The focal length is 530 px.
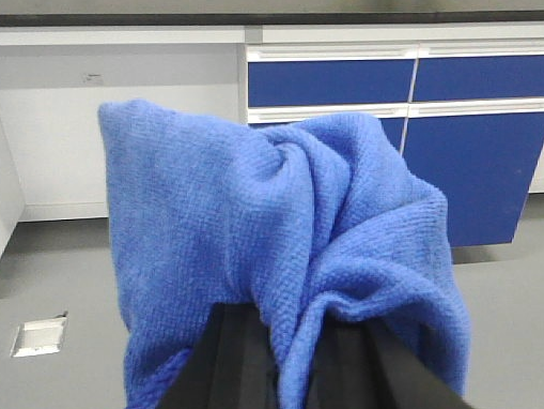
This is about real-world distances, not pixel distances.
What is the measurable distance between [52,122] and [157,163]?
1.62 m

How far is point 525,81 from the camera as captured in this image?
4.307ft

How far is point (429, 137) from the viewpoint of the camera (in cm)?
136.2

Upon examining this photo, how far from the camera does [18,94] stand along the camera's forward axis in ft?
5.09

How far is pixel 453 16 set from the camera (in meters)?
1.18

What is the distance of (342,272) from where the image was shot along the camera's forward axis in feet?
0.35

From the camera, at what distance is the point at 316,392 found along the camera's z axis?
8.9 cm

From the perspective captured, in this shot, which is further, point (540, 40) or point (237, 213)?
point (540, 40)

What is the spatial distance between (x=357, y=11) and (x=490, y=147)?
1.749 ft

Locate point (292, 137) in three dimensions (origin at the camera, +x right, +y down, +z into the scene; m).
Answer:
(0.005, -0.016, 0.125)

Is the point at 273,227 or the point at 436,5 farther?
the point at 436,5

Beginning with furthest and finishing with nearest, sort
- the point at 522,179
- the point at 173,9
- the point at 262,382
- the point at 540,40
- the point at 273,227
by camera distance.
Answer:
the point at 522,179
the point at 540,40
the point at 173,9
the point at 273,227
the point at 262,382

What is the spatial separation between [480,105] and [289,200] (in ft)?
4.45

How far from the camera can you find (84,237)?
1.75m

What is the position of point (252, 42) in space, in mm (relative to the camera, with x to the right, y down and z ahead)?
(-42, -360, 1178)

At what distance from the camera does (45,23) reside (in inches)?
43.06

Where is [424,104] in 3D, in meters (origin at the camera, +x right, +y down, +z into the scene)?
(0.381, -0.250, 1.311)

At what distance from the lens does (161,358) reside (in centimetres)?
12.2

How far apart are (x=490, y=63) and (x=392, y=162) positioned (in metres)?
1.29

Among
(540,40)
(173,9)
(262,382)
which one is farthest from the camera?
(540,40)

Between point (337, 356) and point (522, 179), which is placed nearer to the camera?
point (337, 356)

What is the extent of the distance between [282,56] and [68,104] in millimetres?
724

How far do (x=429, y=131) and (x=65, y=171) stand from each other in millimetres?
1108
